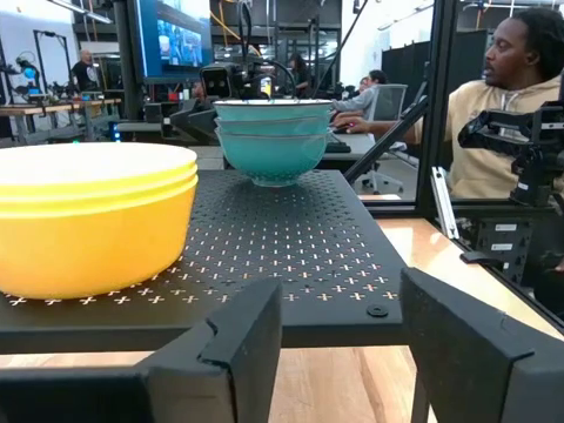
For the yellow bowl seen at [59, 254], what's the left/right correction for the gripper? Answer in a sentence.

The lateral move that lines the hand up with the yellow bowl seen at [59, 254] is 12 cm left.

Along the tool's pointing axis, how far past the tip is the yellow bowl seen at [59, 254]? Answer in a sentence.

Counting only the direction the gripper points, the yellow bowl seen at [59, 254] is ahead of the jaw tips by 5 cm.

